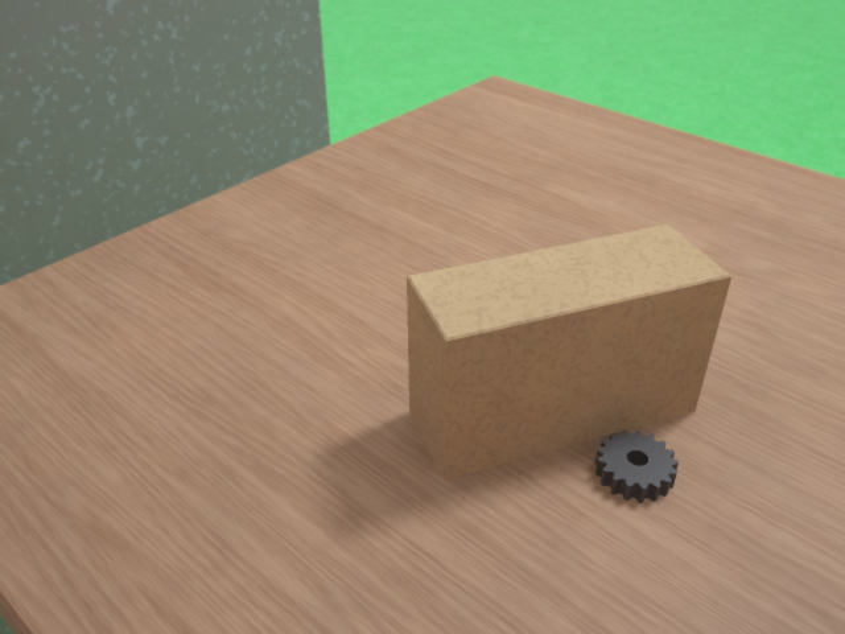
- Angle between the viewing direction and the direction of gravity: 53°
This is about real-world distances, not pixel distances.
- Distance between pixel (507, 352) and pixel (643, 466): 0.076m
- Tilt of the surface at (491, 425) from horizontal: 90°
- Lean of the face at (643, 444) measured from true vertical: 89°
